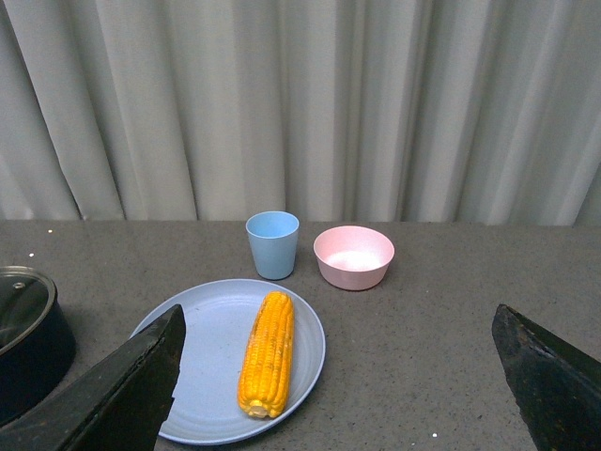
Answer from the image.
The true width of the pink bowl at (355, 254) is 11.2 centimeters.
